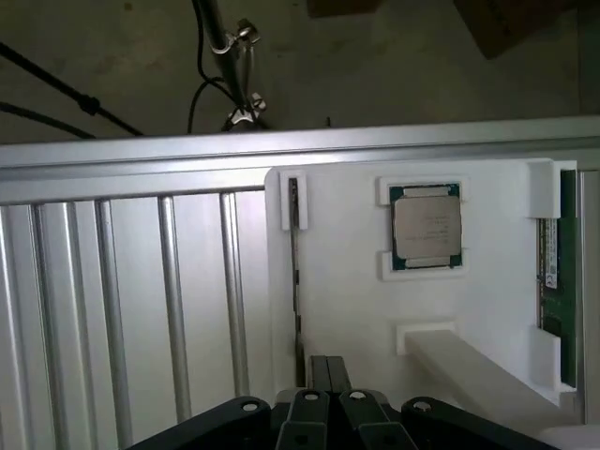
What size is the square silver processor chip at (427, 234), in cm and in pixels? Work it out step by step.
Physical size ≈ 4.4 cm
Edges: (427, 196), (427, 266)
Apparent size = 266 - 196 = 70 px
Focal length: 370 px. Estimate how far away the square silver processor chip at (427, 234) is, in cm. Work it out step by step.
Depth = focal length × physical size / apparent size = 370 × 4.4 / 70 = 23.3 cm
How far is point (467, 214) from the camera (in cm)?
24.2
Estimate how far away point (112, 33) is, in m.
1.046
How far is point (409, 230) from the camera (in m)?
0.228
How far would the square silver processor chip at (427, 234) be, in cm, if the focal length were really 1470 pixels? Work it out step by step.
Depth = focal length × physical size / apparent size = 1470 × 4.4 / 70 = 92.4 cm
